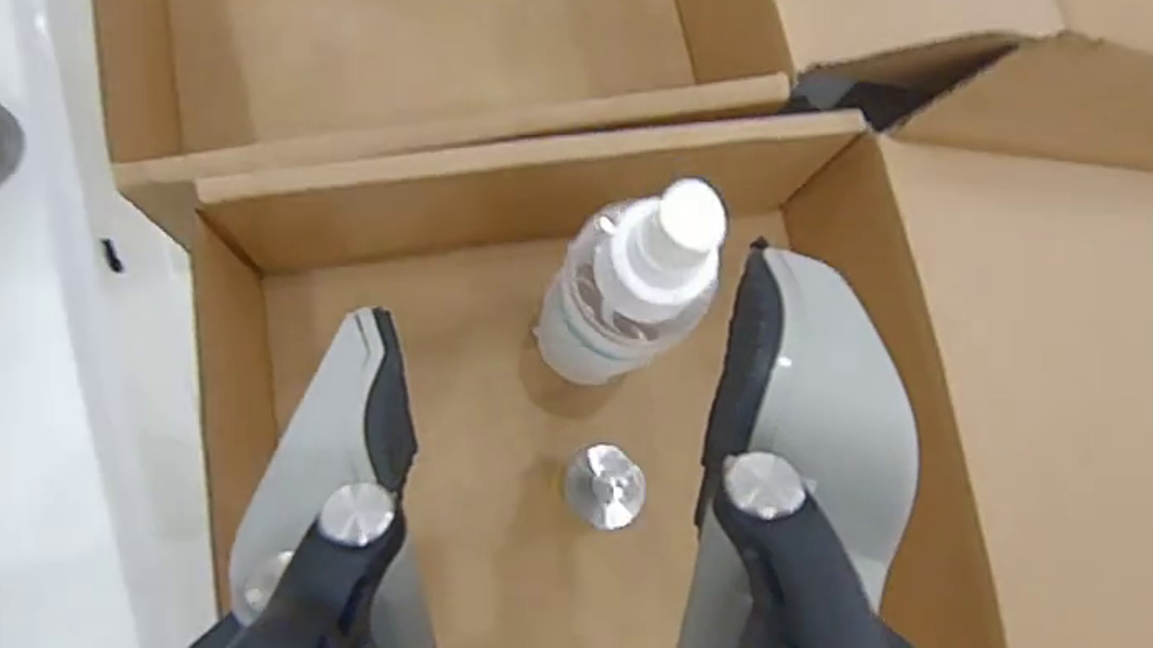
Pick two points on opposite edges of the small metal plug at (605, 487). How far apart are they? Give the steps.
Real span: about 2.7 cm
Edges: (605, 444), (605, 530)
Span in the image = 530 - 444 = 86 px
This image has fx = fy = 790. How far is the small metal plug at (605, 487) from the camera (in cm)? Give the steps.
Depth = focal length * real span / span in the image = 790 * 2.7 / 86 = 24.8 cm
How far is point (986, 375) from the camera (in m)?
0.26
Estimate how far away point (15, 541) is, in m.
0.26
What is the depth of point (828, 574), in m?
0.08
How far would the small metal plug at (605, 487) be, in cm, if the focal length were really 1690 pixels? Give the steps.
Depth = focal length * real span / span in the image = 1690 * 2.7 / 86 = 53.1 cm
